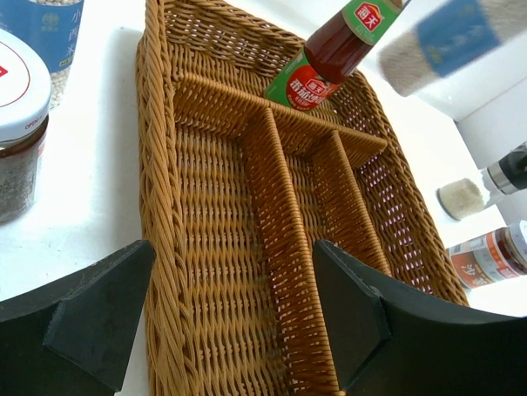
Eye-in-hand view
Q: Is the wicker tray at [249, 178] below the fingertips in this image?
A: No.
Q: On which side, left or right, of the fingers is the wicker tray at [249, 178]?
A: Right, as far as I can tell.
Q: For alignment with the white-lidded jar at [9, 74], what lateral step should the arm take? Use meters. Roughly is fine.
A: Should be 0.10 m left.
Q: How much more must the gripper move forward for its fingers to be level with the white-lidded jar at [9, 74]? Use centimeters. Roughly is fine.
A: About 6 cm, forward only.
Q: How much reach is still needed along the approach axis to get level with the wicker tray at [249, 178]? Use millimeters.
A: That'd be 137 mm.
